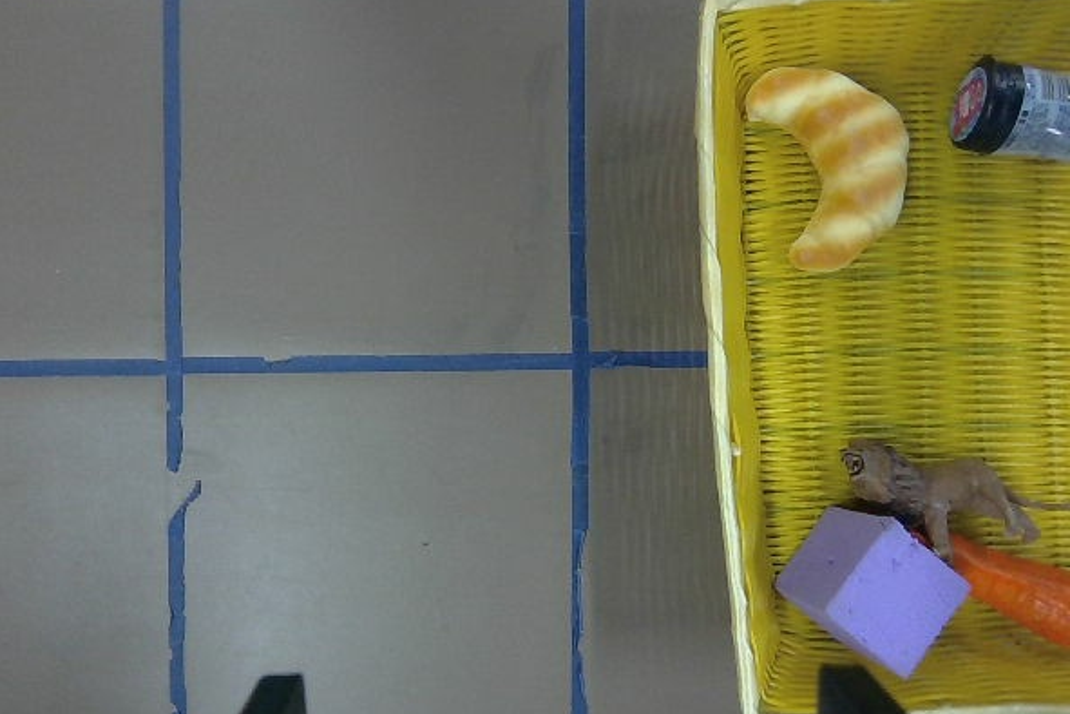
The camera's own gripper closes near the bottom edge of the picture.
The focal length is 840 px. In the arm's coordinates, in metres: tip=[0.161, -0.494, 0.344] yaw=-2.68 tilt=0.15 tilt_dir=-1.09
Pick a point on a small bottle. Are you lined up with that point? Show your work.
Small bottle: pixel (1011, 107)
Spot straight below the gripper: (523, 509)
Error right in the picture ≈ 0.260 m
Error up in the picture ≈ 0.209 m
Picture right, in the arm's axes = (cos(yaw), sin(yaw)) = (cos(-2.68), sin(-2.68)) = (-0.895, -0.445)
Picture up, in the arm's axes = (-sin(yaw), cos(yaw)) = (0.445, -0.895)
Move = error right * picture right + error up * picture up = 0.260 * (-0.895, -0.445) + 0.209 * (0.445, -0.895) = (-0.140, -0.303) m
New position = tip + move = (0.161, -0.494) + (-0.140, -0.303) = (0.021, -0.797) m
Distance to move = sqrt((-0.140)^2 + (-0.303)^2) = 0.334 m
Lined up (within 0.02 m)? 0.334 >= 0.02, so no
